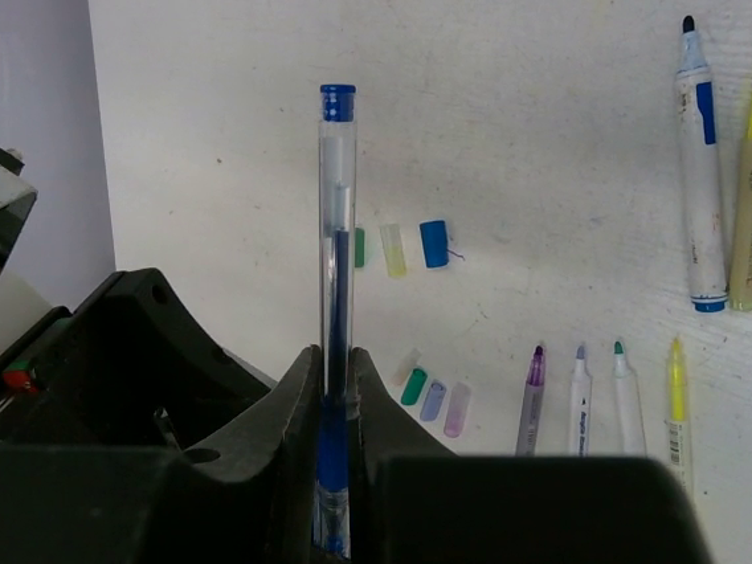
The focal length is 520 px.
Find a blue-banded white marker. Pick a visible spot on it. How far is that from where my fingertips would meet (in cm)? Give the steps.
Where the fingertips would meet: pixel (337, 362), depth ≈ 14.9 cm
Blue-banded white marker: pixel (698, 144), depth ≈ 24.1 cm
Ahead = object depth - fingertip depth = 24.1 - 14.9 = 9.2 cm
Right of the fingertips ≈ 16.6 cm
Down from the fingertips ≈ -9.1 cm
Total distance = sqrt(ahead^2 + right^2 + down^2) = sqrt(9.2^2 + 16.6^2 + (-9.1)^2) = 21.0 cm
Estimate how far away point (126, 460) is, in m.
0.036
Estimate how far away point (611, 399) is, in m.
0.311
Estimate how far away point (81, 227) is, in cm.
71.7
